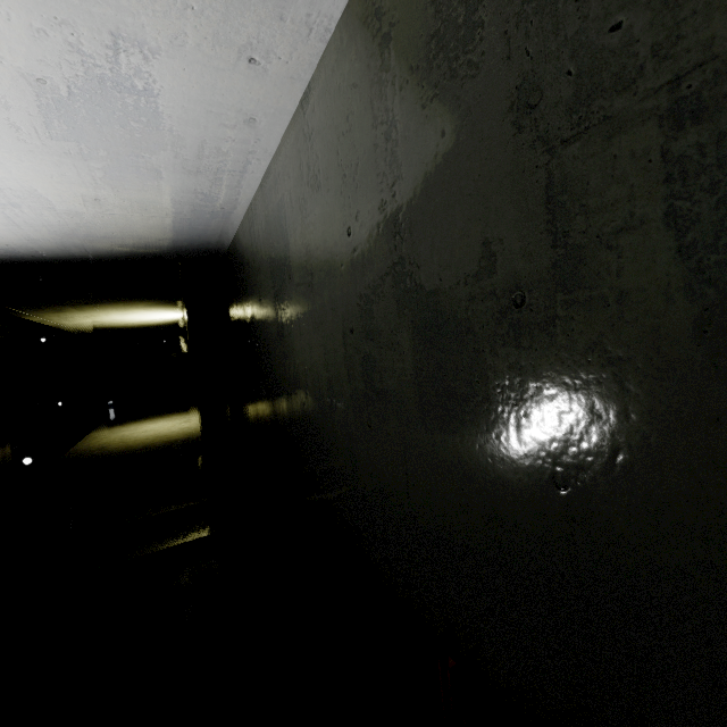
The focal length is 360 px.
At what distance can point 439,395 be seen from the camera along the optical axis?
1347mm

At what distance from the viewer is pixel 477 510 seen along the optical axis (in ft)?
4.06

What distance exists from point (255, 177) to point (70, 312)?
876cm

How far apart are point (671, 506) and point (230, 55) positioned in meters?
2.48

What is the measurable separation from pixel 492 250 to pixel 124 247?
4967 mm

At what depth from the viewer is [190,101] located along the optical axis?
83.0 inches

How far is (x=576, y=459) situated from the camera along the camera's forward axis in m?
0.90

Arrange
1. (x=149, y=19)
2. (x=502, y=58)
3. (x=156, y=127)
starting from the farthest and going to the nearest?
(x=156, y=127)
(x=149, y=19)
(x=502, y=58)

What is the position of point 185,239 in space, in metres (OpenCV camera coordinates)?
(-2.19, -1.53, 4.48)

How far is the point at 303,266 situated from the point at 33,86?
162cm

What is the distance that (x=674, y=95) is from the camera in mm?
654

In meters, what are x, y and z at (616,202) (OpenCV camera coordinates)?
(0.53, -0.33, 0.76)

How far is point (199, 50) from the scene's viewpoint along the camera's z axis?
1765 millimetres

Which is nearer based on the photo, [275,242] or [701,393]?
[701,393]

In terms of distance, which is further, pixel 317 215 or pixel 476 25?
pixel 317 215

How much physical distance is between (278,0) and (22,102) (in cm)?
156

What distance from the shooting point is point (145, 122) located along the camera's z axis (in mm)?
2244

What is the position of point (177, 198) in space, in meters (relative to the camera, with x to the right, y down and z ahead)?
(-1.70, -1.52, 3.34)

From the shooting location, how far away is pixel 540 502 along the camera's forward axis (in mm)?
1012

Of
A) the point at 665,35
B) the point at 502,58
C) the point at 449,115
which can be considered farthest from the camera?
the point at 449,115

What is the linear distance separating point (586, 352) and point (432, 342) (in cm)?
57

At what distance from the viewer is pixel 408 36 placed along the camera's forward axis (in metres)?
1.26

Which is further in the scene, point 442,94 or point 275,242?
point 275,242
